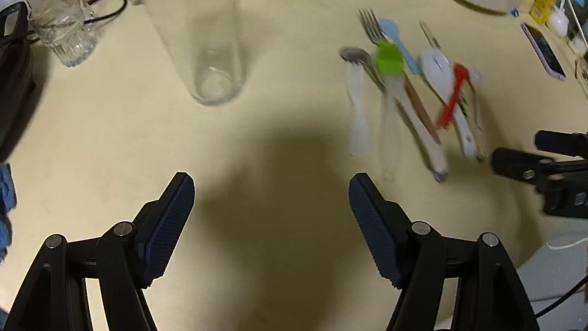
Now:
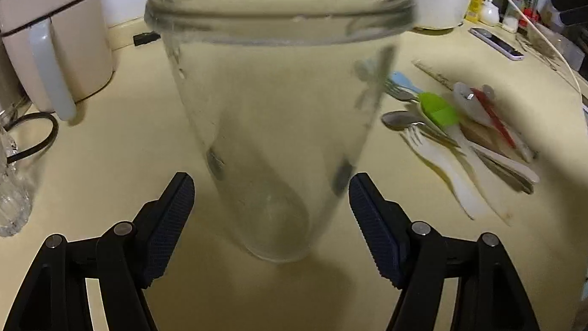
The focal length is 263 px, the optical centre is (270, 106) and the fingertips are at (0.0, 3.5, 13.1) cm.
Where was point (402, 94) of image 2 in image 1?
[376, 38]
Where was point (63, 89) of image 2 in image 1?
out of view
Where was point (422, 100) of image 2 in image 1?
[382, 47]
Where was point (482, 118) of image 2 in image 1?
[442, 90]
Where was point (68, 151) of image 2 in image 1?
[129, 21]
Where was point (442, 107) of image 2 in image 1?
[392, 58]
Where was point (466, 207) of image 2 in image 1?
[351, 143]
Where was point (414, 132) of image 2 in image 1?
[357, 67]
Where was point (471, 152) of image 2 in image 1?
[396, 107]
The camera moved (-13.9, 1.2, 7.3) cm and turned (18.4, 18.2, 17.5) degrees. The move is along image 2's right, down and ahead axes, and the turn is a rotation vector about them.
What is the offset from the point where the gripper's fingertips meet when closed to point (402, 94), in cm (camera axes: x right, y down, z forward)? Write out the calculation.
Same point in image 1: (376, 38)
Lens distortion: large, but it mostly cancels out here
Without the rotation = (376, 38) rotated by (-18.4, -18.2, -17.5) degrees = (275, 111)
Disparity in x = 275 - 402 = -127 px
Pixels from centre = 275 - 270 = 5 px
Depth = (focal length * move right - pixels from centre * move ahead) / disparity = (263 * (-13.9) - 5 * 7.3) / (-127) = (-3655.7 - 36.5) / (-127) = -3692.2 / (-127) = 29.1 cm
Right of the camera ≈ 16.1 cm
Down from the camera ≈ -1.5 cm
From the fingertips = (right, down, depth) - fingertips = (16.1, -1.5, 29.1) - (0.0, 3.5, 13.1) = (16.1, -5.0, 16.0) cm
Between the fingers? no
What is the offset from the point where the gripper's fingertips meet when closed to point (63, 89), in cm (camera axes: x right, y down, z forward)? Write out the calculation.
Same point in image 1: out of view, so can't triangulate
Depth ≈ 22.3 cm
Right of the camera ≈ -22.9 cm
Down from the camera ≈ -2.0 cm
From the fingertips = (right, down, depth) - fingertips = (-22.9, -2.0, 22.3) - (0.0, 3.5, 13.1) = (-22.9, -5.5, 9.2) cm
Between the fingers? no
